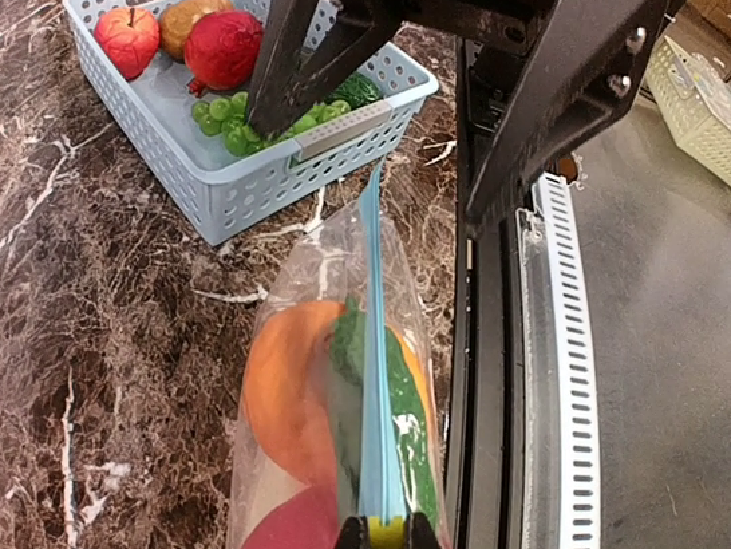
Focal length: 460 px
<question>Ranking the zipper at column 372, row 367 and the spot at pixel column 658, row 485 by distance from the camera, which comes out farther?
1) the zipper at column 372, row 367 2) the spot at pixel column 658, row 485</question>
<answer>2) the spot at pixel column 658, row 485</answer>
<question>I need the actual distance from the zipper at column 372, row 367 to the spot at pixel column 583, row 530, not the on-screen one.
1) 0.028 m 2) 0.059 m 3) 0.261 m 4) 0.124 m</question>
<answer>3) 0.261 m</answer>
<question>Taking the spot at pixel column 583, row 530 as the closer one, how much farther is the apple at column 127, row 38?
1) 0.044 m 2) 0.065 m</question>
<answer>2) 0.065 m</answer>
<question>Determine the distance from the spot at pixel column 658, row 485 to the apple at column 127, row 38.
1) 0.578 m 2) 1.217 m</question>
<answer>1) 0.578 m</answer>
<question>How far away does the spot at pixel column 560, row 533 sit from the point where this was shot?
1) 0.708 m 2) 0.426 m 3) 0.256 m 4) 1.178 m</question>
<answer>3) 0.256 m</answer>
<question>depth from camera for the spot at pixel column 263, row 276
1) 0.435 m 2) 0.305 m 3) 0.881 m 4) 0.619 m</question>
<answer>2) 0.305 m</answer>
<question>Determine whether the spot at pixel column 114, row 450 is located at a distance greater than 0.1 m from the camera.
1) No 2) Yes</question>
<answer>2) Yes</answer>
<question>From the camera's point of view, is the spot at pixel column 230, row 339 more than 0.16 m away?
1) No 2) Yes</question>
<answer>2) Yes</answer>
